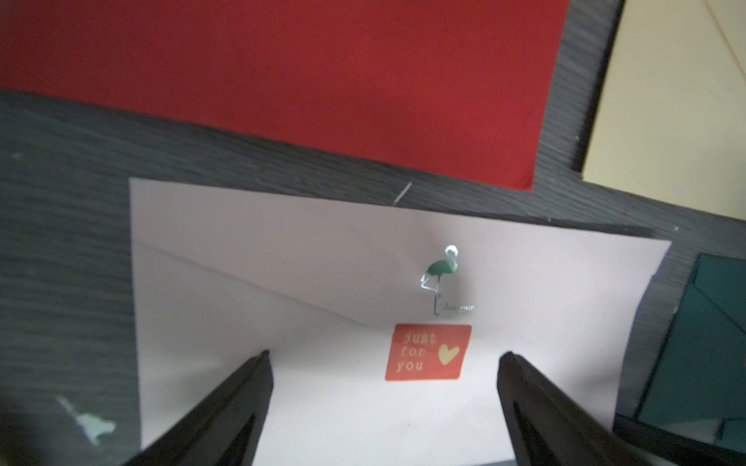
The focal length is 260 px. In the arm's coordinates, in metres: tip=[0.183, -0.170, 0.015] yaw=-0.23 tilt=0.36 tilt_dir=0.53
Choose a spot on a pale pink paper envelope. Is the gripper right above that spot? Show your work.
Pale pink paper envelope: pixel (282, 262)
Where the gripper would land: (374, 359)
Gap right in the image ~ -0.030 m
Gap up in the image ~ 0.040 m
Image right, in the arm's axes = (cos(yaw), sin(yaw)) = (cos(-0.23), sin(-0.23)) = (0.974, -0.228)
Image up, in the arm's axes = (-sin(yaw), cos(yaw)) = (0.228, 0.974)
Move = gap right * image right + gap up * image up = -0.030 * (0.974, -0.228) + 0.040 * (0.228, 0.974) = (-0.020, 0.046) m
Goal = tip + move = (0.183, -0.170) + (-0.020, 0.046) = (0.163, -0.124) m
Length of the move = sqrt((-0.020)**2 + 0.046**2) = 0.050 m
Lined up (within 0.02 m)? 0.050 >= 0.02, so no
